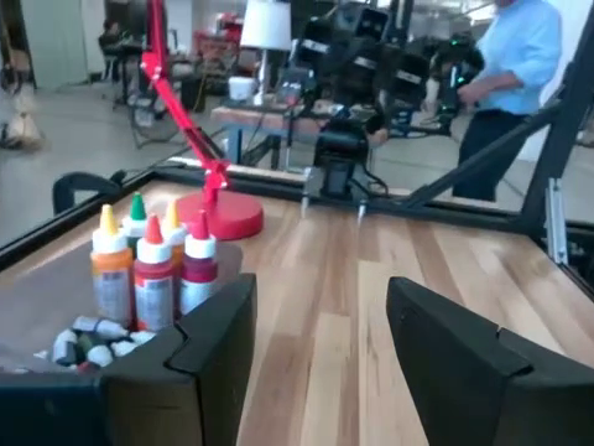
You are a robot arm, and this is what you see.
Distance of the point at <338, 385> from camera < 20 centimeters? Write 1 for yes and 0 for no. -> 0
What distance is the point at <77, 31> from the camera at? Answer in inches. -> About 184.8 inches
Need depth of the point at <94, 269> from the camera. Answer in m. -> About 0.360 meters
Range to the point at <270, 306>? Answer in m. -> About 0.441 meters
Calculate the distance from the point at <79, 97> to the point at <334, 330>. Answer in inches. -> About 230.1 inches
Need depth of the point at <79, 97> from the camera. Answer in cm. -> About 518.9 centimeters
